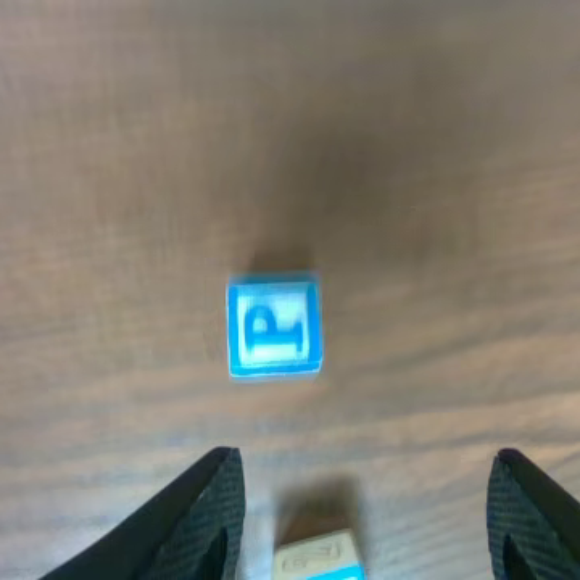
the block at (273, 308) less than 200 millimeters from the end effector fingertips Yes
